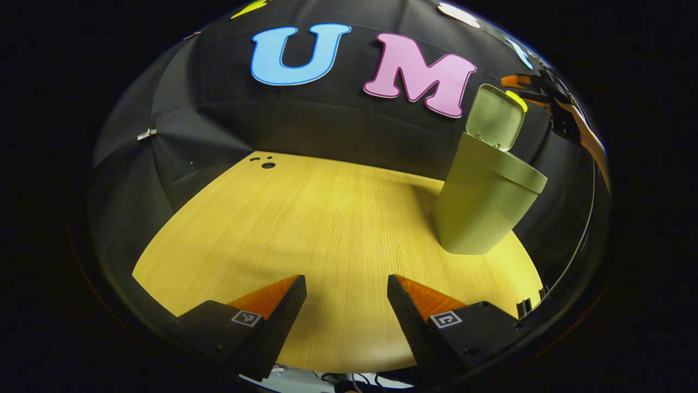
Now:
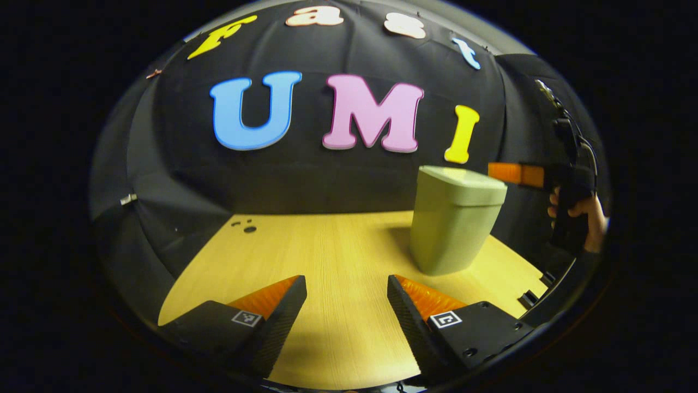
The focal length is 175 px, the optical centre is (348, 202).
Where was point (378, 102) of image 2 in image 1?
[428, 65]
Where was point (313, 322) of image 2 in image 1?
[309, 273]
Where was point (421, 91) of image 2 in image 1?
[473, 67]
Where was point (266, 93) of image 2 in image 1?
[312, 39]
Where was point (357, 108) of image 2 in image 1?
[406, 64]
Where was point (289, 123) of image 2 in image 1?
[331, 65]
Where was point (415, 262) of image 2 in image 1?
[436, 233]
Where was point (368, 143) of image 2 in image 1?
[412, 98]
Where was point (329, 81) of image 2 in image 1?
[379, 36]
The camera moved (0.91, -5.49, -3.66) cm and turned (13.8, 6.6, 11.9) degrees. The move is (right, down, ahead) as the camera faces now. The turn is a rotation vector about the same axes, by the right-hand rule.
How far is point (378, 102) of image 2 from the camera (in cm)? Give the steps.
Same point in image 1: (428, 65)
Lens distortion: too large to triangulate
Depth by eye ≈ 51.0 cm
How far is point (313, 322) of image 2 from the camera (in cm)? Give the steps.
Same point in image 1: (309, 273)
Lens distortion: too large to triangulate
Depth by eye ≈ 26.5 cm
